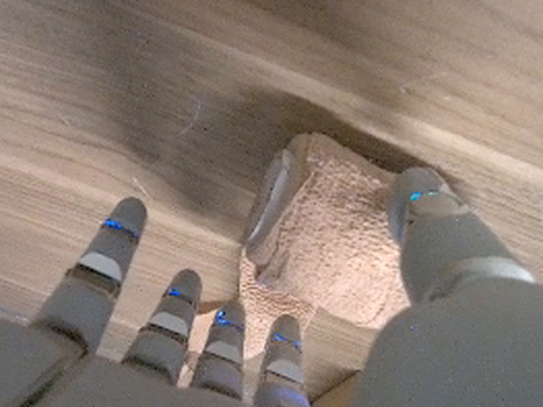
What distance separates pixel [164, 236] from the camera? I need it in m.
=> 0.265 m.
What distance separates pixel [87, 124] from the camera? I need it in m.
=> 0.211 m.
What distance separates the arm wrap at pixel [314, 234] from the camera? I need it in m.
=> 0.150 m.
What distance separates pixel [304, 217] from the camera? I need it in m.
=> 0.149 m.
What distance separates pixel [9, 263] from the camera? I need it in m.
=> 0.354 m.
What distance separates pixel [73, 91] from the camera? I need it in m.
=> 0.198 m.
